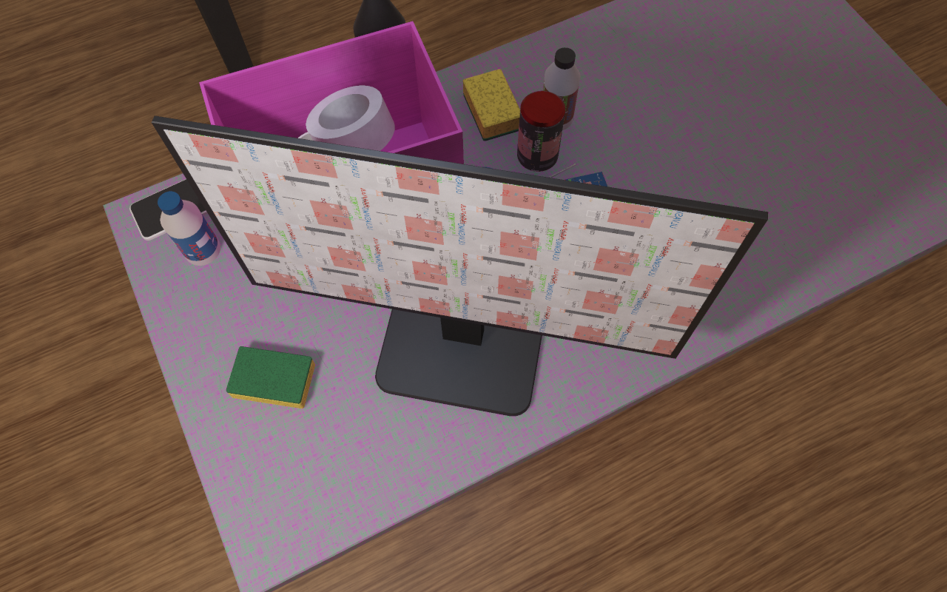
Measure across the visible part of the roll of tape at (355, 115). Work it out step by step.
Real size: about 11.9 cm
Edge pixels: (313, 109), (393, 121)
Size in the image = sqrt((393 - 313)^2 + (121 - 109)^2) = 81 px
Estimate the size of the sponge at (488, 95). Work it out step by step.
Real size: about 11.0 cm
Edge pixels: (479, 74), (505, 135)
Size in the image = sqrt((505 - 479)^2 + (135 - 74)^2) = 66 px
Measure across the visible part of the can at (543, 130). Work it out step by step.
Real size: about 6.4 cm
Edge pixels: (518, 129), (562, 132)
Size in the image = sqrt((562 - 518)^2 + (132 - 129)^2) = 44 px
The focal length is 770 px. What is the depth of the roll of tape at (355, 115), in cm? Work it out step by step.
Distance from the camera = focal length * real size / size in the image = 770 * 11.9 / 81 = 113.1 cm
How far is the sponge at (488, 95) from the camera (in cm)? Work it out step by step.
Distance from the camera = focal length * real size / size in the image = 770 * 11.0 / 66 = 128.3 cm
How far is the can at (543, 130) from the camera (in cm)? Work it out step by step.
Distance from the camera = focal length * real size / size in the image = 770 * 6.4 / 44 = 112.0 cm
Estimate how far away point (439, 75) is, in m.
1.308
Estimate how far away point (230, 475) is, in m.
1.027
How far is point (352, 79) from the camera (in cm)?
111.9
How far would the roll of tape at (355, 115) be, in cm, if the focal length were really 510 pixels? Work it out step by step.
Distance from the camera = focal length * real size / size in the image = 510 * 11.9 / 81 = 74.9 cm
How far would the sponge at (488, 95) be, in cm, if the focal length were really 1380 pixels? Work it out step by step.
Distance from the camera = focal length * real size / size in the image = 1380 * 11.0 / 66 = 230.0 cm
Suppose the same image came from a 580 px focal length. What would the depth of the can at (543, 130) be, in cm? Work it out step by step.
Distance from the camera = focal length * real size / size in the image = 580 * 6.4 / 44 = 84.4 cm
